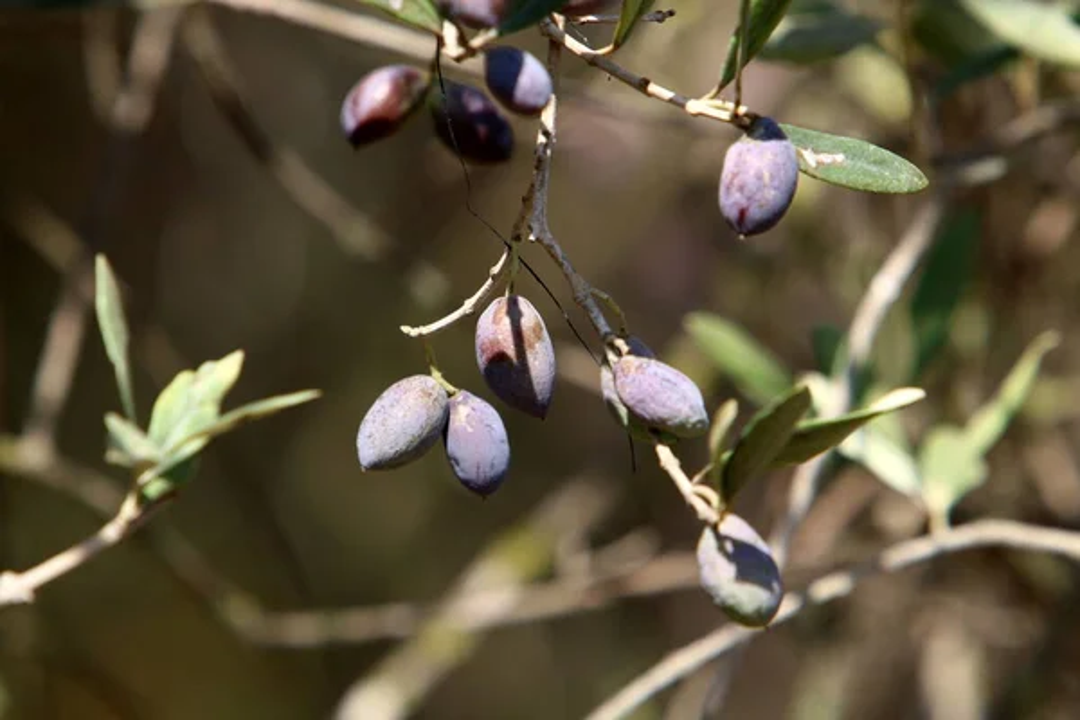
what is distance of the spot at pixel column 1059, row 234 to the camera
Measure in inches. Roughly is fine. Estimated at 20 in.
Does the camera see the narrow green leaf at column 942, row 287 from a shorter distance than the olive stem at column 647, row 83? No
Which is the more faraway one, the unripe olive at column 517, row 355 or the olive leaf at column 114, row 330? The olive leaf is more distant.
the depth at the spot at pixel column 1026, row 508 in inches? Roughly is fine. Depth: 21 in.
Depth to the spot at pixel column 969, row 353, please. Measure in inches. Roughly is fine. The spot at pixel column 969, row 353 sits about 20 in away.
